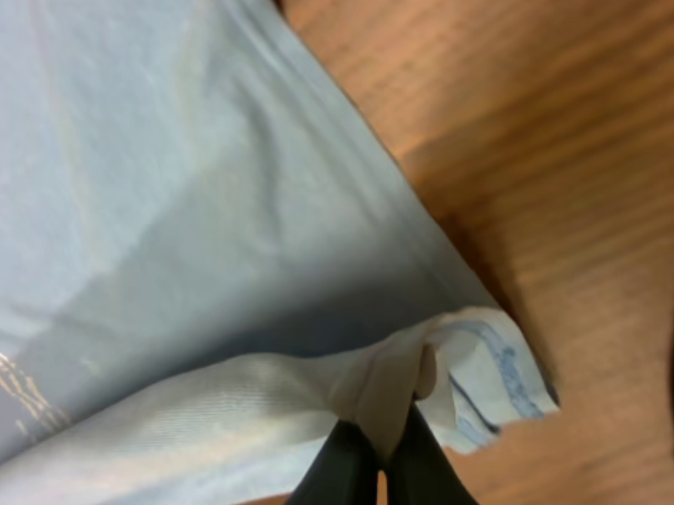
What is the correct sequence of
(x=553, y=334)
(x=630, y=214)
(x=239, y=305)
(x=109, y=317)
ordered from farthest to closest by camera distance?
(x=109, y=317)
(x=239, y=305)
(x=553, y=334)
(x=630, y=214)

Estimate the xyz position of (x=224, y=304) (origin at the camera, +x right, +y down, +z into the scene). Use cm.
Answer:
(-5.0, 2.4, 21.6)

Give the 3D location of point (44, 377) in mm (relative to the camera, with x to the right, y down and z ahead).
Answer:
(-159, 68, 268)

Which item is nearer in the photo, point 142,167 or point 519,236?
point 519,236

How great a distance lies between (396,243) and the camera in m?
0.183

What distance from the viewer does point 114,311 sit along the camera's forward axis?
236 mm

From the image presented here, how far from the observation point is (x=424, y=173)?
0.170 meters

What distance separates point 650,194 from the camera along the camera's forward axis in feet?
0.498

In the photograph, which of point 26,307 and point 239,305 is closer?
point 239,305

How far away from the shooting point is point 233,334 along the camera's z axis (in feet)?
0.725

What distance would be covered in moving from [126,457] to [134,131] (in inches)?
5.99

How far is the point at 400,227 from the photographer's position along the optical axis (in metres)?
0.180

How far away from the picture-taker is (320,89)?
0.552ft

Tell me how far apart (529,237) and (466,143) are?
4.3 centimetres

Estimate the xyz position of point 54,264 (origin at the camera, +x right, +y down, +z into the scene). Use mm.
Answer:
(-134, 6, 234)

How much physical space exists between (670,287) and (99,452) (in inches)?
10.39

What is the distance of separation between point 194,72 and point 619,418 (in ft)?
0.732

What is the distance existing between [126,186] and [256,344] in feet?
0.293

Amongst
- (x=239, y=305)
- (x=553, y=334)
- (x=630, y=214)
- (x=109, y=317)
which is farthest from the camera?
(x=109, y=317)

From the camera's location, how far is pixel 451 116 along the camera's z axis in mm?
160

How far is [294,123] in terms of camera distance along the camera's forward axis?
0.176 m

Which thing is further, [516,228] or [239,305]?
[239,305]

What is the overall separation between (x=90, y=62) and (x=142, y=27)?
28 mm
